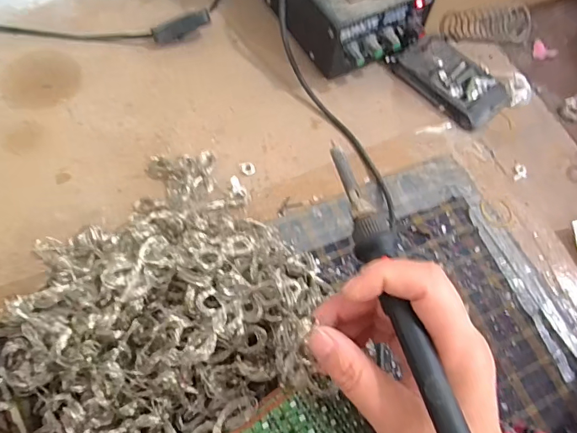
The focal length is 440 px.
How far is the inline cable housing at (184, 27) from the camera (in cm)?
44.4
